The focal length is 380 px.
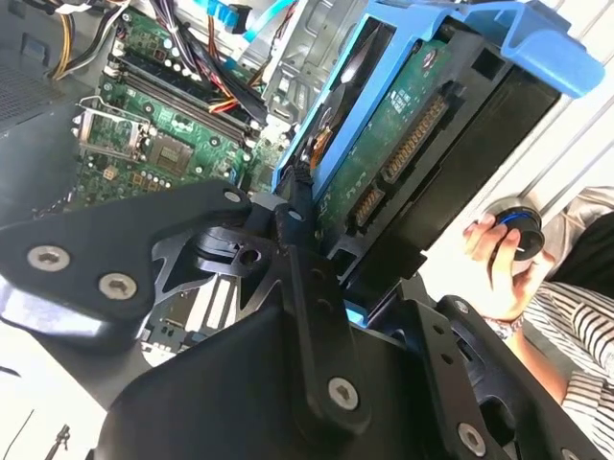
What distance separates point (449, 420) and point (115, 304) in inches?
2.42

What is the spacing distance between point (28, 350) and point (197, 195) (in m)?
0.053

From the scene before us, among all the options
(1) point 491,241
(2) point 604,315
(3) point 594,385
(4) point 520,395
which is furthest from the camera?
(2) point 604,315

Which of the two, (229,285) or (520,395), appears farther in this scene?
(229,285)

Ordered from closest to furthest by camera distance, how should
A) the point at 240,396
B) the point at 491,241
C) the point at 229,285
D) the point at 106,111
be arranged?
the point at 240,396 < the point at 106,111 < the point at 491,241 < the point at 229,285

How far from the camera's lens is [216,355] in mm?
66

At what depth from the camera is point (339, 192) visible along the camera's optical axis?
127mm

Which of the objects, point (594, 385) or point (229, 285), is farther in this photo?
point (594, 385)

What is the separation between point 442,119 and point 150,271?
0.251 ft

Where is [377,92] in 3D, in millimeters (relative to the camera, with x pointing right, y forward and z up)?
(23, 122, 44)

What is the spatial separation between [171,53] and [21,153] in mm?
161

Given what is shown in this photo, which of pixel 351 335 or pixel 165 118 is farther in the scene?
pixel 165 118

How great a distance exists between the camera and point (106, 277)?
0.067m

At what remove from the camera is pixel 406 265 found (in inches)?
4.48

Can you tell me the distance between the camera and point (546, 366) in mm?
611

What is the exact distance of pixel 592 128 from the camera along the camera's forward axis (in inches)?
16.46

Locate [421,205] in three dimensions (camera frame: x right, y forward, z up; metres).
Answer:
(0.031, 0.103, 0.006)

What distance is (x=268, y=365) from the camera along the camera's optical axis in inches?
2.70

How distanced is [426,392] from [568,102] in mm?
451

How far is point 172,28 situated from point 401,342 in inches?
11.95

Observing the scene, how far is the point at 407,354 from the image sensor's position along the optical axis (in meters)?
0.089

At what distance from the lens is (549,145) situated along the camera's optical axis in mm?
429

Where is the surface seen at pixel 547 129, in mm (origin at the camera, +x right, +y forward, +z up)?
(270, 420, 110)
